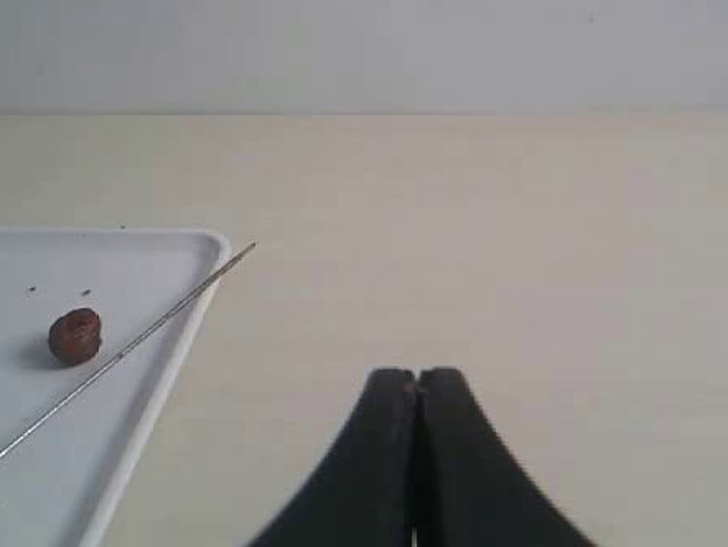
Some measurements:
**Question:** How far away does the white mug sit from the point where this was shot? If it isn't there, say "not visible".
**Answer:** not visible

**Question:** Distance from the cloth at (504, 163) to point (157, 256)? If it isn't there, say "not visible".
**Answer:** not visible

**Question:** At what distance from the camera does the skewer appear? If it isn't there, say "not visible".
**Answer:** 16.7 inches.

